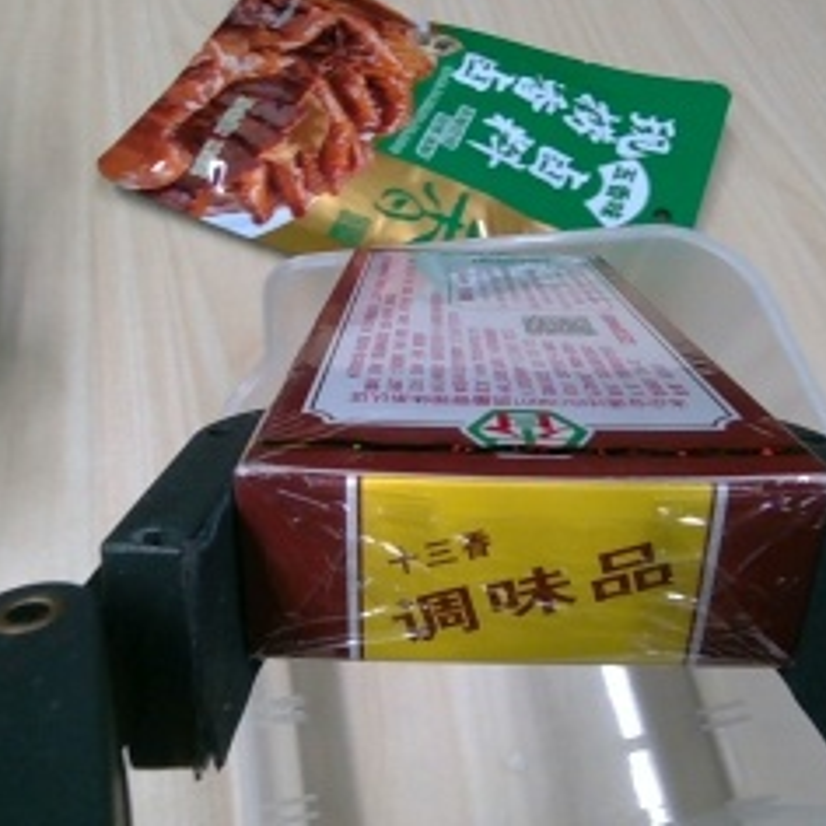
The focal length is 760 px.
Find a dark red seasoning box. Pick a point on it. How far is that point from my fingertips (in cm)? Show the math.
Where the fingertips would meet: at (489, 450), depth: about 11.2 cm
Dark red seasoning box: at (526, 495), depth: about 7.2 cm
Ahead = object depth - fingertip depth = 7.2 - 11.2 = -4.0 cm
Right of the fingertips: about 0.0 cm
Down from the fingertips: about 0.2 cm
Straight-line distance = sqrt(ahead^2 + right^2 + down^2) = sqrt((-4.0)^2 + 0.0^2 + 0.2^2) = 4.0 cm
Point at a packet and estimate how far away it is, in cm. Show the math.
Location: (355, 127)
Edges: (174, 81), (695, 220)
Size in pixels = sqrt((695 - 174)^2 + (220 - 81)^2) = 539 px
Real size: about 22.9 cm
Distance from the camera = focal length * real size / size in pixels = 760 * 22.9 / 539 = 32.3 cm
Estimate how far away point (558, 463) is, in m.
0.075
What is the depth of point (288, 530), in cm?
7.4
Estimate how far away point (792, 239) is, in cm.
33.0
